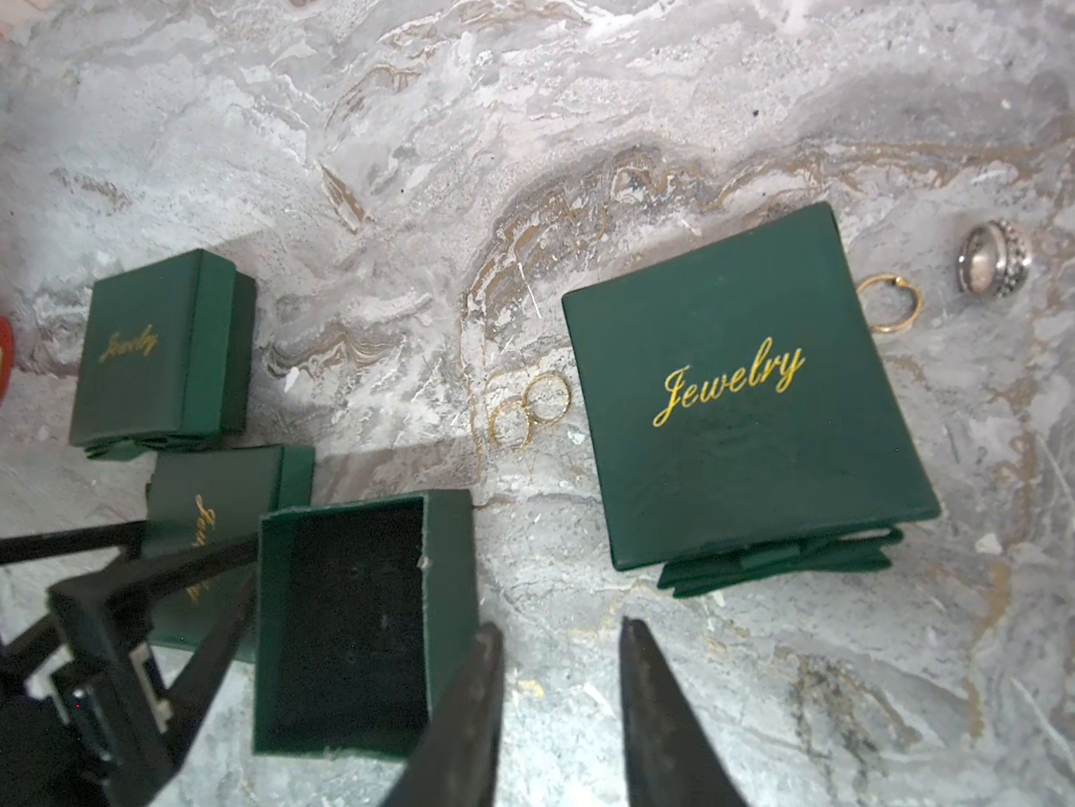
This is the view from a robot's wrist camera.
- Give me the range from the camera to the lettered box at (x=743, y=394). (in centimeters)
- 13.8 centimeters.
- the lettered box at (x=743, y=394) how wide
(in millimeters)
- 84 millimeters.
